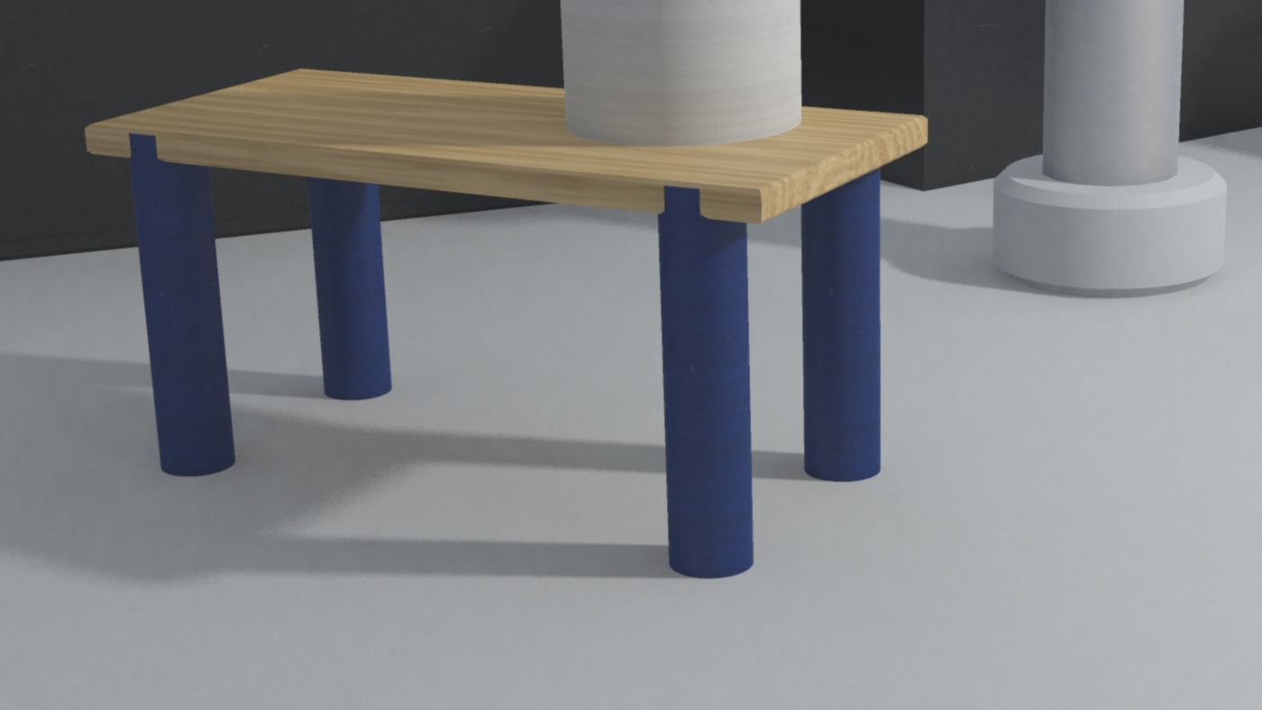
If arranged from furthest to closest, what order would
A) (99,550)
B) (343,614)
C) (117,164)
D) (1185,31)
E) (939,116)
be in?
(1185,31)
(939,116)
(117,164)
(99,550)
(343,614)

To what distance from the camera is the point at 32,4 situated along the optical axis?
813mm

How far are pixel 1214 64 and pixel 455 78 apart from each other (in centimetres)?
33.9

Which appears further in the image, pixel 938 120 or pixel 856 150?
pixel 938 120

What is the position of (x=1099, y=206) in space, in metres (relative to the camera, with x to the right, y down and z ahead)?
(0.154, -0.049, 0.743)

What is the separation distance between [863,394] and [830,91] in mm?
382

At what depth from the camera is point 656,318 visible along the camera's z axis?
29.48 inches

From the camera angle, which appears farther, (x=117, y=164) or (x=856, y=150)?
(x=117, y=164)

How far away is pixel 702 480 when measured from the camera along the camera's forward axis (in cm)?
52.9

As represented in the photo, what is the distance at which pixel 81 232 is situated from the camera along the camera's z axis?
0.86 meters

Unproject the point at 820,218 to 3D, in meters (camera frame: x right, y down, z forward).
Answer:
(0.048, -0.035, 0.576)

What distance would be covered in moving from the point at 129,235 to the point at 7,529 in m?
0.30

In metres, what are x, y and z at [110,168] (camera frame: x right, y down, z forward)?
(-0.195, -0.070, 0.849)

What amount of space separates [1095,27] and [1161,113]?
3.7cm

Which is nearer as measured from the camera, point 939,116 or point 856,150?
point 856,150

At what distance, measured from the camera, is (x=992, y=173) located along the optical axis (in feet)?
3.04

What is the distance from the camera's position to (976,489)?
1.924ft

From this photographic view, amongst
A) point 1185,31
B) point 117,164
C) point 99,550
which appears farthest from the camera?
point 1185,31

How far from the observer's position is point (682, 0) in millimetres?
537

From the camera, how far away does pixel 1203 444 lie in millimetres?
613

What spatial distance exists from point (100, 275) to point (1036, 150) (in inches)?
15.06

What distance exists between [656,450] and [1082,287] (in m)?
0.20

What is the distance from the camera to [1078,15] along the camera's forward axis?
2.442ft
